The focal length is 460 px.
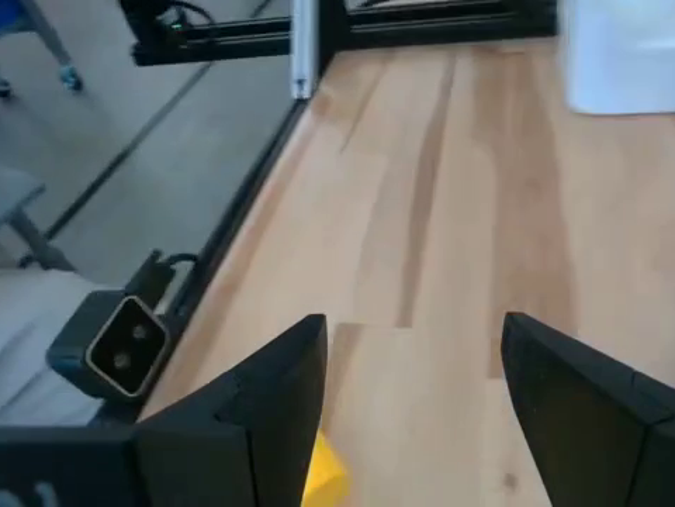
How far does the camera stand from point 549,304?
24.8cm

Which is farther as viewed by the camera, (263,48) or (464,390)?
(263,48)

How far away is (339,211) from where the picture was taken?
0.34 metres

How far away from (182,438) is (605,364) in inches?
2.61

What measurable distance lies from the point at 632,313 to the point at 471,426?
109 mm

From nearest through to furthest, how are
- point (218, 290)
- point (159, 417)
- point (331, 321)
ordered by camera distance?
1. point (159, 417)
2. point (331, 321)
3. point (218, 290)

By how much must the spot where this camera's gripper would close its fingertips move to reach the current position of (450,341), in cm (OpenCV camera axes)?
(4.4, 2.9, 13.9)

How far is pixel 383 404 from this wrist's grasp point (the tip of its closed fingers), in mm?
136

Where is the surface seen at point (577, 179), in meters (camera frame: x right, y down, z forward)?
(0.171, -0.053, 0.311)

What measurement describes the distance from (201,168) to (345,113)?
152.5 cm

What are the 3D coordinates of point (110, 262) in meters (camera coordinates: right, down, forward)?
(-0.745, 0.031, 1.561)

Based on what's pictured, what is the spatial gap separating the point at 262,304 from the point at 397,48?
363 millimetres

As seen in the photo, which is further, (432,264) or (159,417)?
(432,264)

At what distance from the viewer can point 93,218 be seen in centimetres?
175.4

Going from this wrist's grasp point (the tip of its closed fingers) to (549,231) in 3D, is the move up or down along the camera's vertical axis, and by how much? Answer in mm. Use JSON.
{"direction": "up", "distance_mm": 33}

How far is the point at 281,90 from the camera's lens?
51.0 cm

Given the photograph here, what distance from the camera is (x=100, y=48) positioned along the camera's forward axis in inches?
119.68

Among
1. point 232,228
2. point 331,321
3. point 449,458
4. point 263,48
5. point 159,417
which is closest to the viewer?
point 159,417

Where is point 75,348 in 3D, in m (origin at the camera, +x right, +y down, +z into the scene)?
(-0.129, 0.047, 0.234)

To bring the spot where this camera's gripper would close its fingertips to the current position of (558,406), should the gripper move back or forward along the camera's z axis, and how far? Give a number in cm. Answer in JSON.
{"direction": "back", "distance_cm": 3.2}

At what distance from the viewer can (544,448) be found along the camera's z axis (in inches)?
3.21

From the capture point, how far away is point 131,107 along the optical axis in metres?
2.35

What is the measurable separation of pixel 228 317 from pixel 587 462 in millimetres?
249

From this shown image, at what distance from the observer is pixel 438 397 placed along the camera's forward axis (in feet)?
0.74

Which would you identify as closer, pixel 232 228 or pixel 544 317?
pixel 544 317

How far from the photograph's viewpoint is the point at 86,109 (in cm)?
244.7

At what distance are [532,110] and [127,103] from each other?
2.45 meters
